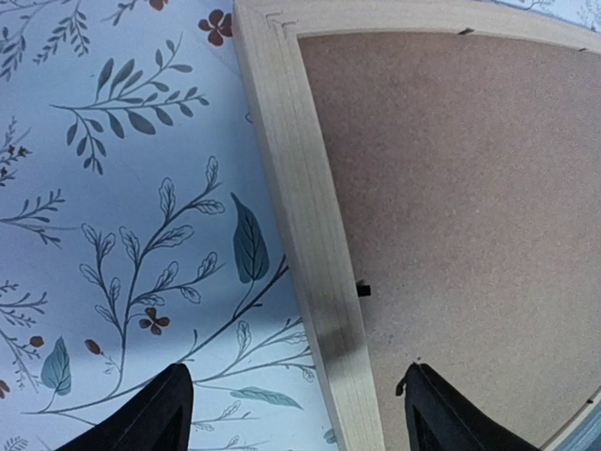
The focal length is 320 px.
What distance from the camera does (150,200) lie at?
114 millimetres

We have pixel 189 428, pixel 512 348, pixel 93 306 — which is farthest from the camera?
pixel 512 348

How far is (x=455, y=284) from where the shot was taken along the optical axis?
0.413ft

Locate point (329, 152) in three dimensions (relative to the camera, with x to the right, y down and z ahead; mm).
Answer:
(11, -23, 108)

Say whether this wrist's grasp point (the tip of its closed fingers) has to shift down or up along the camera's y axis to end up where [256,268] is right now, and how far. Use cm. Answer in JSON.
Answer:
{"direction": "up", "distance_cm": 3.3}

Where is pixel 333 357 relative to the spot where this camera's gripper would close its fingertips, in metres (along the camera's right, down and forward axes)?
(0.013, -0.002, 0.015)

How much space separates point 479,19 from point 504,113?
0.155 feet

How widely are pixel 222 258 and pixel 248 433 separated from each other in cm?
8.9

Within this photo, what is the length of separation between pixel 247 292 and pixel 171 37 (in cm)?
11.0

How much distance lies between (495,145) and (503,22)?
0.227 ft

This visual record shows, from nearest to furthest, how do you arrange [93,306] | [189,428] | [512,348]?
[189,428], [93,306], [512,348]

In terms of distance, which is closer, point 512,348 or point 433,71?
point 433,71

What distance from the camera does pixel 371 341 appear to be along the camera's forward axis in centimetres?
11.9

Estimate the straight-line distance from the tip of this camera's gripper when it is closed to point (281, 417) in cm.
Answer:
5.9

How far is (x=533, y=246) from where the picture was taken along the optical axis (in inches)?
5.41

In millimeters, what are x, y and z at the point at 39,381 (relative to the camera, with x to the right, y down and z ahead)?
(-124, 77, 106)

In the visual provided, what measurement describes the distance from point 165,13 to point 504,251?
0.613 ft

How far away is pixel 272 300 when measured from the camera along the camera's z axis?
0.420 feet

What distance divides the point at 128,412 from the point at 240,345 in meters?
0.07

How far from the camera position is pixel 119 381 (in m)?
0.12

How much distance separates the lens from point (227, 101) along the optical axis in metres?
0.12

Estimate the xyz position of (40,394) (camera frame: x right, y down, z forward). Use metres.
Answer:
(-0.126, 0.085, 0.106)

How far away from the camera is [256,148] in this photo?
0.12 metres

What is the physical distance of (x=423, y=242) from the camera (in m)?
0.12

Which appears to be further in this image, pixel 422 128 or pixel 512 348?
pixel 512 348

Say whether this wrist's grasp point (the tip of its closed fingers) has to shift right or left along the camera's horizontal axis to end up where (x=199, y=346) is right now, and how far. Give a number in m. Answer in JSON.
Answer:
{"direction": "left", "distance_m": 0.041}
